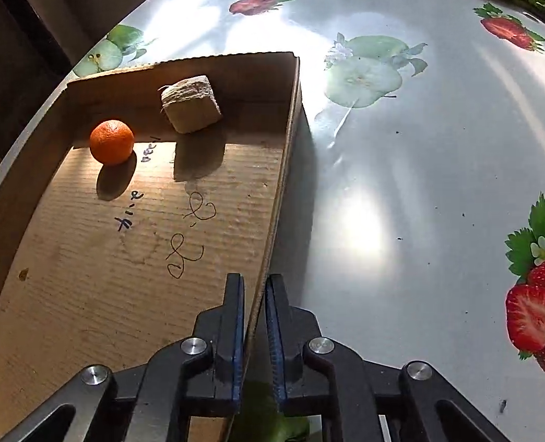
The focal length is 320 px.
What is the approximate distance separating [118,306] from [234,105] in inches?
5.69

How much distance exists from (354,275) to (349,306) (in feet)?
0.05

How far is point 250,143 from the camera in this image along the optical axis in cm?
18.6

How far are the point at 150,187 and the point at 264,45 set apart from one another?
0.505ft

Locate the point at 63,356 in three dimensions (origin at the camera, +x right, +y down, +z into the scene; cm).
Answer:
(-11.7, 8.1, 14.3)

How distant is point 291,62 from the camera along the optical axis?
170 mm

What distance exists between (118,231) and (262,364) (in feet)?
0.37

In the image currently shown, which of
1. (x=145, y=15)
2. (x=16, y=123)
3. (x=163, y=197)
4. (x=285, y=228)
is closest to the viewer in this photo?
(x=285, y=228)

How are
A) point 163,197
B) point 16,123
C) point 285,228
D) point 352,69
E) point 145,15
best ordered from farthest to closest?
point 16,123 > point 145,15 > point 352,69 > point 163,197 > point 285,228

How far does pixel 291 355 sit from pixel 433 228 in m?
0.10

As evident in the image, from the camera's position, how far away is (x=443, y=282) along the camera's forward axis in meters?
0.13

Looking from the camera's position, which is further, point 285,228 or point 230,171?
point 230,171

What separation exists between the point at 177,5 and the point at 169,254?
328mm

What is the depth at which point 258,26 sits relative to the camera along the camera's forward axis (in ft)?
0.84

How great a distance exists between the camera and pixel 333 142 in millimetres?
177

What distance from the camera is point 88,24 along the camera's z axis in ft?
4.61

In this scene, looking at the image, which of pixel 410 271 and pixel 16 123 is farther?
pixel 16 123

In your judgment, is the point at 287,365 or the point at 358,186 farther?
the point at 358,186

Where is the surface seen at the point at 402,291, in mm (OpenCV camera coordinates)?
(58, 32, 133)

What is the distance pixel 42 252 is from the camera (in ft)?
0.58

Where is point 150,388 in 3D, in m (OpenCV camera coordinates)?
(-0.028, 0.040, 0.064)

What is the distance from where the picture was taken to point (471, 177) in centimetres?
14.9

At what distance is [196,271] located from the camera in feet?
0.51
